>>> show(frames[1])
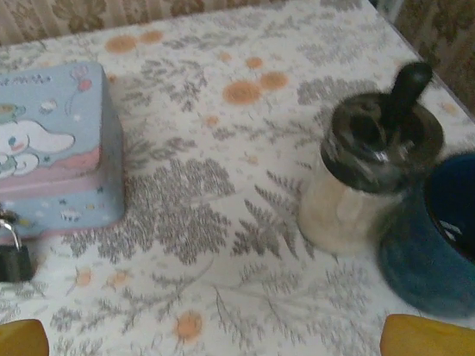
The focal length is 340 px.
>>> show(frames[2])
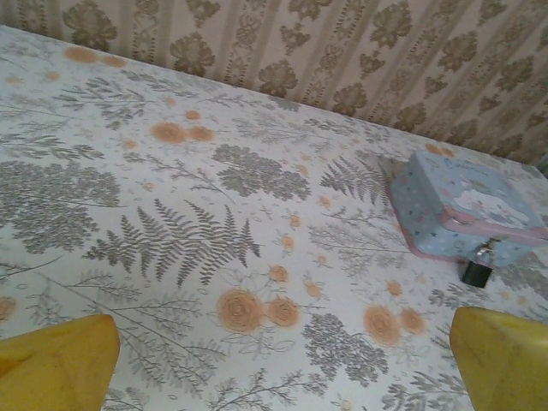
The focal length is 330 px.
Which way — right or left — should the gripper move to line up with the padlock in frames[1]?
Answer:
Left
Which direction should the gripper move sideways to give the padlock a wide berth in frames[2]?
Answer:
Left
